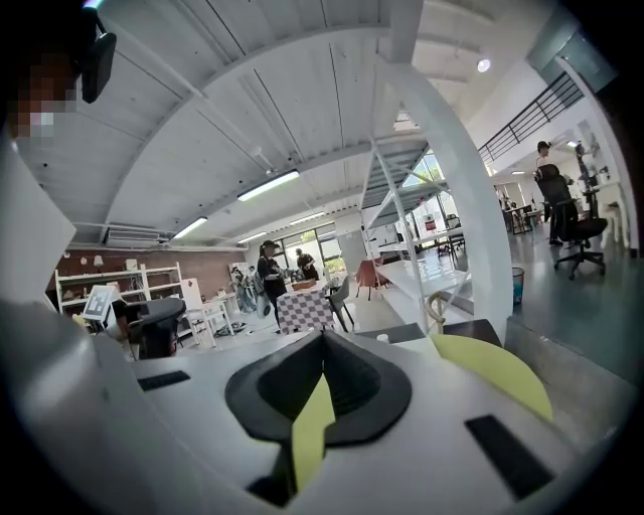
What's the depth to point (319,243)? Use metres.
Around 4.66 m
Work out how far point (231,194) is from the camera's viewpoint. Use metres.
Around 2.83 m
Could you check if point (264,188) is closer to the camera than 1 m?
Nope
